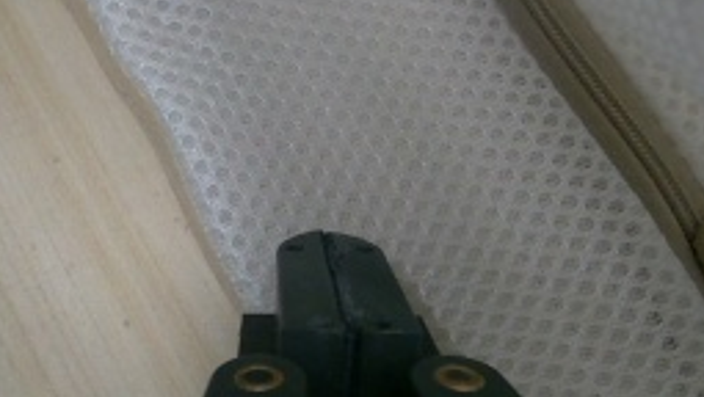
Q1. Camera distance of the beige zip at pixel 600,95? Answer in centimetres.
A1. 11.3

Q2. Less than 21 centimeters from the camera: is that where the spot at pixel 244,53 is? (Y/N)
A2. Y

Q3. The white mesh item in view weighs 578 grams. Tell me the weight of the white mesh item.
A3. 578 grams

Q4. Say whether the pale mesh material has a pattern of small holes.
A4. Yes, it does.

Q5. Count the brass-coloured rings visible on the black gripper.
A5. There are two brass-coloured rings.

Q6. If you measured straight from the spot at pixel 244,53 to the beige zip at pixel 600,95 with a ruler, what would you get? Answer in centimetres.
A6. 6.3

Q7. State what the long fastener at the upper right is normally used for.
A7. A zip is normally used for opening and closing fabric items such as bags or covers.

